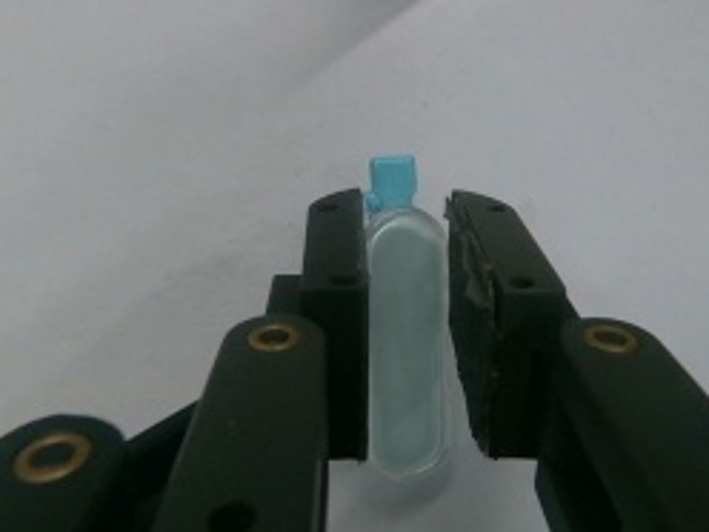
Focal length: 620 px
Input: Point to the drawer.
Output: Not in frame.
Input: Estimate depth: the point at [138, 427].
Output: Approx. 4.9 inches.
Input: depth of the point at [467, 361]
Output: Approx. 3.7 inches.
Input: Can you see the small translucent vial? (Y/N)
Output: Y.
